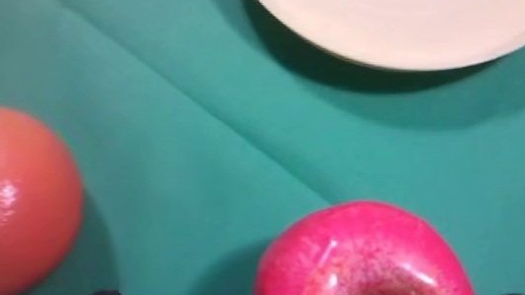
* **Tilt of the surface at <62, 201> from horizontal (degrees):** 75
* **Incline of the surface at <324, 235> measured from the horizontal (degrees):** 34
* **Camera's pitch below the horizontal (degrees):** 72
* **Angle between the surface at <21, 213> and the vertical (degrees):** 43
